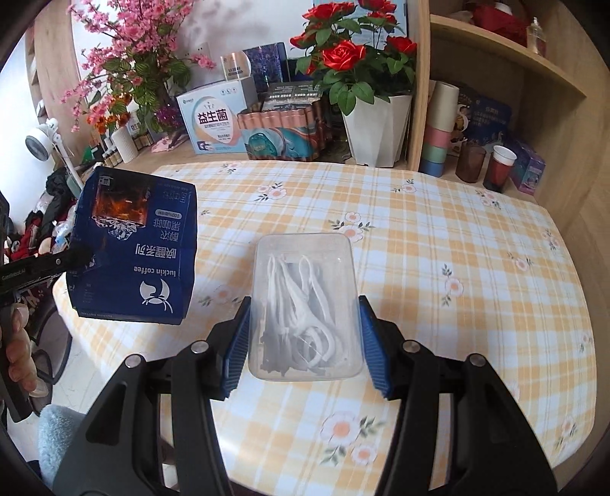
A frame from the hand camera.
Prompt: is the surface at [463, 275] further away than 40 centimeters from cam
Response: Nope.

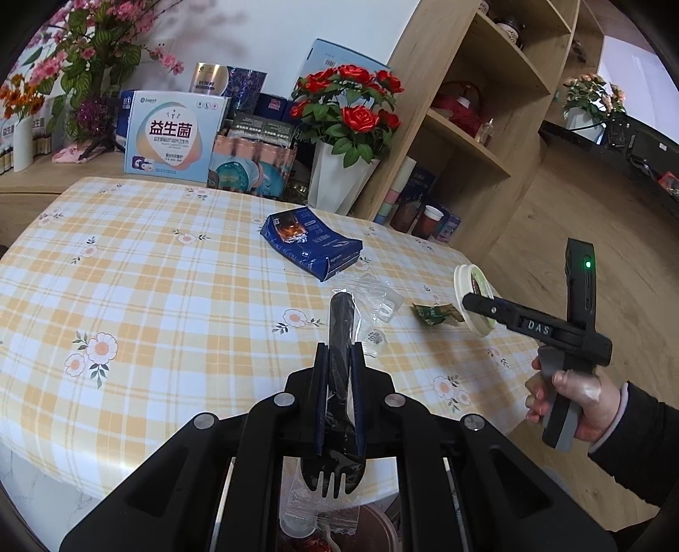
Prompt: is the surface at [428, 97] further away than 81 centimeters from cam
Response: Nope.

